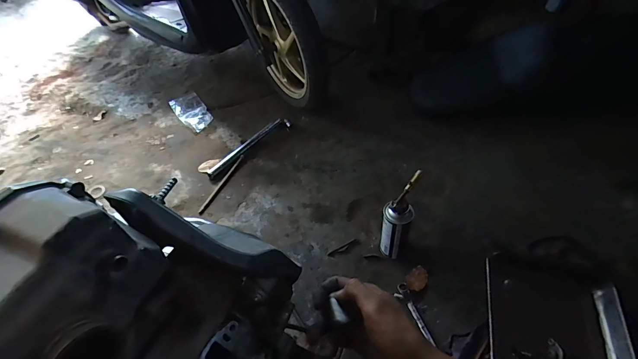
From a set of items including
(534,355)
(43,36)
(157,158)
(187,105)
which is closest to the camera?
(534,355)

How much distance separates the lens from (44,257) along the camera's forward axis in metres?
0.238

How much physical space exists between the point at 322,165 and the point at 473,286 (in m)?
0.554

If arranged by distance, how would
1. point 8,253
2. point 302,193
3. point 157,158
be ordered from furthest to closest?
1. point 157,158
2. point 302,193
3. point 8,253

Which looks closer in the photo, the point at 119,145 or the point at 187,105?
the point at 119,145

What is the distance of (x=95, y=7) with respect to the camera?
1.526 m

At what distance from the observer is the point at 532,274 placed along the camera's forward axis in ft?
2.365

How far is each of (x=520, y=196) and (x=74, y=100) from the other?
5.524 feet

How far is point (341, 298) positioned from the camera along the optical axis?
37.3 centimetres

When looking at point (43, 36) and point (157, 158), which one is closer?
point (157, 158)

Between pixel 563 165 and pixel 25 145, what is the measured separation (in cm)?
181.4

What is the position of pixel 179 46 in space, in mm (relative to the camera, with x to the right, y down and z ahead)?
(-522, -495, 1246)

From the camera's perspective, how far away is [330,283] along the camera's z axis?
0.398m

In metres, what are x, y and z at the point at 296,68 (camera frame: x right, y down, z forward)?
(-0.075, -0.371, 1.120)

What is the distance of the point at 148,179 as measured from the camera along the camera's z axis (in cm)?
106.5

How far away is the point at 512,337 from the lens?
2.123ft

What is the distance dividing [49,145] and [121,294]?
1.275 metres

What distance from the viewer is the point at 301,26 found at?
936 millimetres

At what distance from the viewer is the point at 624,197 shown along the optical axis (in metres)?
0.828

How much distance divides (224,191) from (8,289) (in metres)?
0.805

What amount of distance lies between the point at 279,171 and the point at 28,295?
0.865 metres

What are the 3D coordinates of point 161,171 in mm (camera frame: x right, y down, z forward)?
(-516, -25, 1093)
